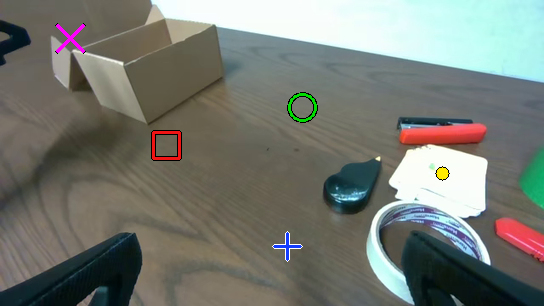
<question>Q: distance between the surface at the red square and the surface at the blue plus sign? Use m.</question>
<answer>I get 0.231 meters.</answer>
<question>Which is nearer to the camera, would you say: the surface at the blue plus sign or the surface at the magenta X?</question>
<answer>The surface at the blue plus sign is in front.</answer>
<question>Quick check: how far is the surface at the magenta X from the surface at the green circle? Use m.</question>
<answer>They're about 0.796 meters apart.</answer>
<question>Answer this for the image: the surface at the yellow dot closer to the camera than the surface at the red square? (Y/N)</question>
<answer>Y</answer>
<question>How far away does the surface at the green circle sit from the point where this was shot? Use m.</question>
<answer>Close to 0.444 meters.</answer>
